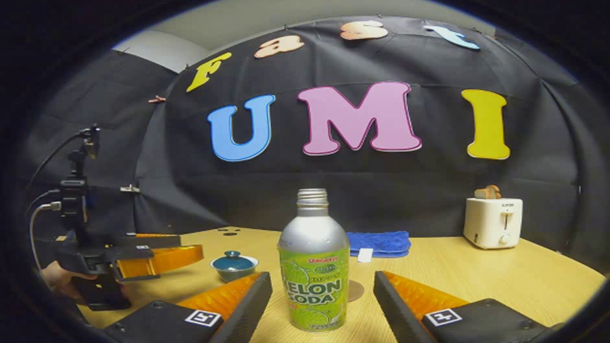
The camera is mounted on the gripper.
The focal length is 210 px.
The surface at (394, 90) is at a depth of 574 mm.
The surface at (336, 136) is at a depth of 647 mm.
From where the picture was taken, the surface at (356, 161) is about 621 mm away.
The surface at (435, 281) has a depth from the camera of 240 mm.
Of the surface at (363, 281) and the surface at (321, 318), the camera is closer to the surface at (321, 318).
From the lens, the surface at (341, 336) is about 146 mm away.
